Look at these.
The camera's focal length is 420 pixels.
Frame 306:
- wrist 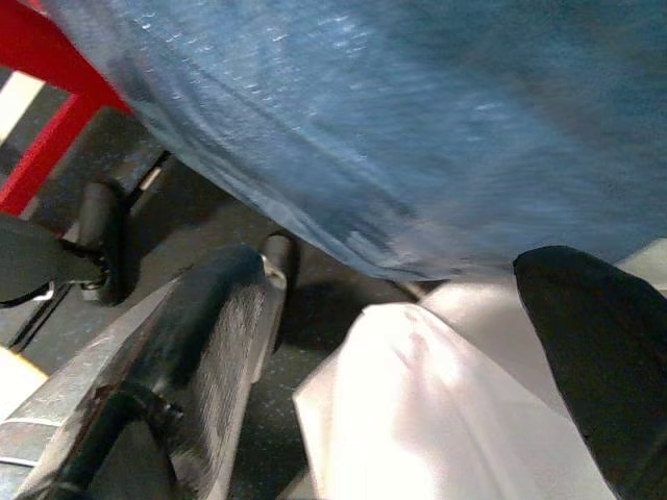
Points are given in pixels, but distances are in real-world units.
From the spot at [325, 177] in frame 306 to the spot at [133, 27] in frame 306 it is 103 mm.
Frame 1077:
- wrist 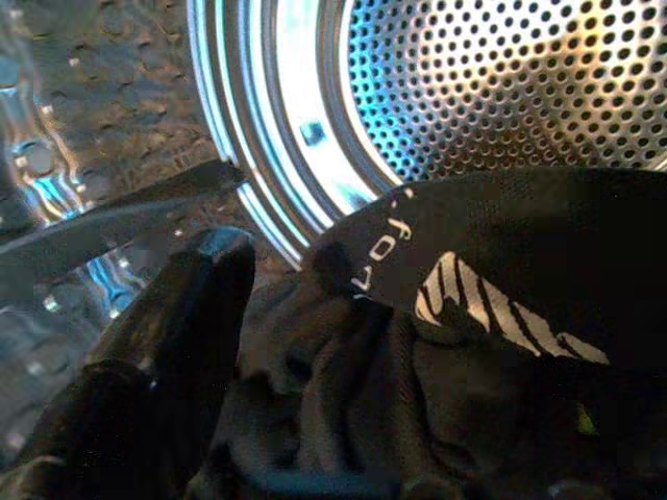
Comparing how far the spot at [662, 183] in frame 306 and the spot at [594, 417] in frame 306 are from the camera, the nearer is the spot at [594, 417] in frame 306.
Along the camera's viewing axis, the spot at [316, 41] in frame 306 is 120 mm out.
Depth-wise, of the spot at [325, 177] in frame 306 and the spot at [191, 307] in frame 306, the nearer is the spot at [191, 307] in frame 306.
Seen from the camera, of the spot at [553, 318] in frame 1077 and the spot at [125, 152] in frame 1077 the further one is the spot at [125, 152] in frame 1077.
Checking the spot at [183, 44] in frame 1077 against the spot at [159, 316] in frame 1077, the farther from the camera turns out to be the spot at [183, 44] in frame 1077.
